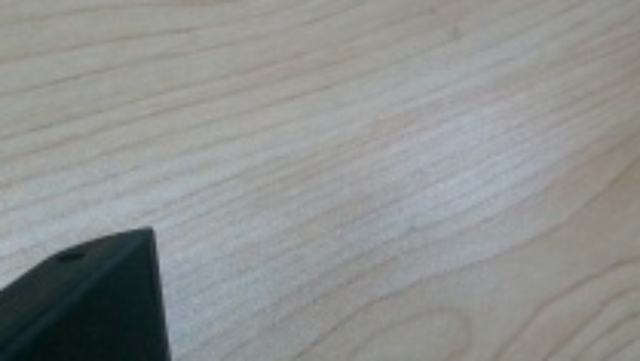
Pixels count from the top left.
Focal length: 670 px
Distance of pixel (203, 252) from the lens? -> 4.9in
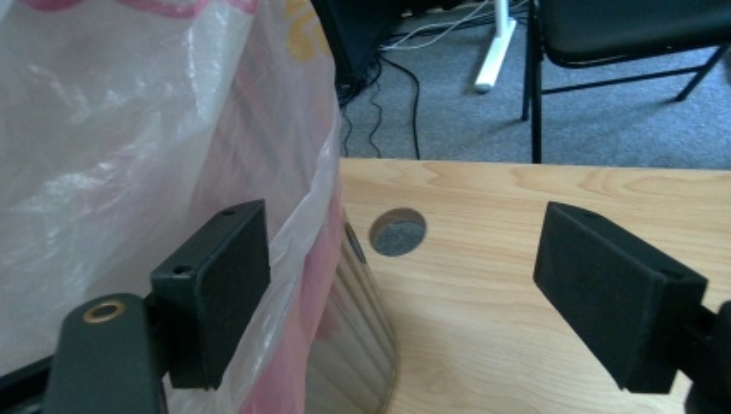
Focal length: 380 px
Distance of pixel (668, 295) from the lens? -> 2.4in
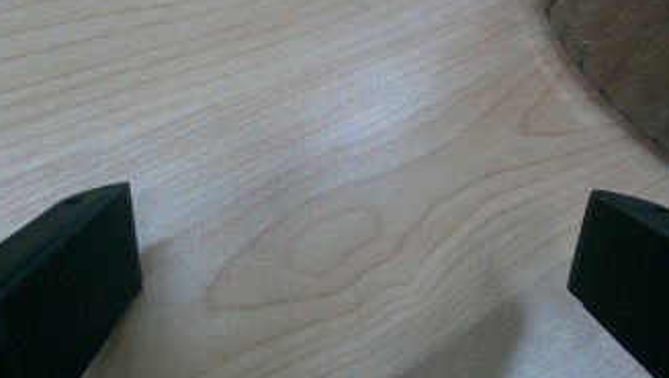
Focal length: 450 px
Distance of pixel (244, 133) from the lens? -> 4.4in
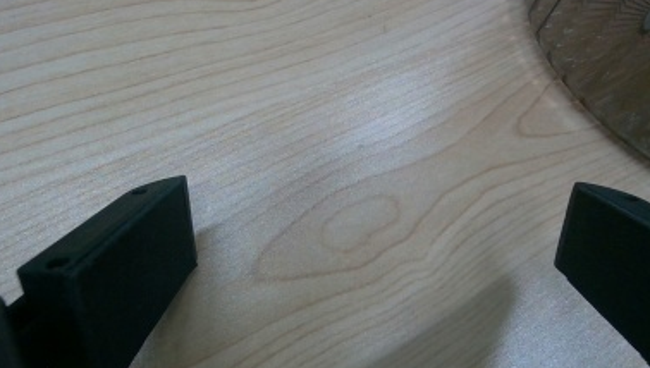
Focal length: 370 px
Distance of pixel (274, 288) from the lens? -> 3.7in
